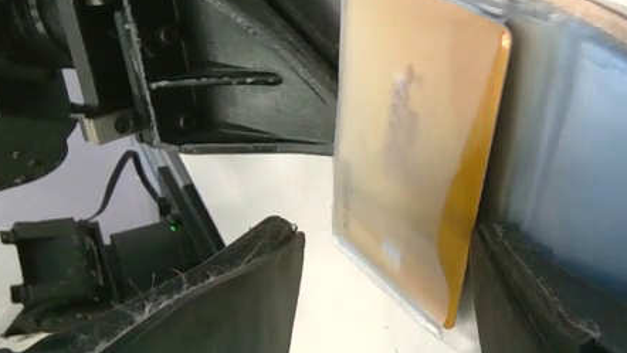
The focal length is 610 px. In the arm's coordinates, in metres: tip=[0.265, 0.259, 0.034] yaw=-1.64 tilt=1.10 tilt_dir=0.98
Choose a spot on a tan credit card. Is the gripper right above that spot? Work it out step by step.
Tan credit card: at (423, 46)
Spot straight below the gripper: (428, 222)
Gap right in the picture ≈ -0.004 m
Gap up in the picture ≈ 0.044 m
Picture right, in the arm's axes = (cos(yaw), sin(yaw)) = (cos(-1.64), sin(-1.64)) = (-0.069, -0.998)
Picture up, in the arm's axes = (-sin(yaw), cos(yaw)) = (0.998, -0.069)
Move = gap right * picture right + gap up * picture up = -0.004 * (-0.069, -0.998) + 0.044 * (0.998, -0.069) = (0.044, 0.001) m
New position = tip + move = (0.265, 0.259) + (0.044, 0.001) = (0.309, 0.260) m
Distance to move = sqrt(0.044^2 + 0.001^2) = 0.044 m
Lined up (within 0.02 m)? 0.044 >= 0.02, so no
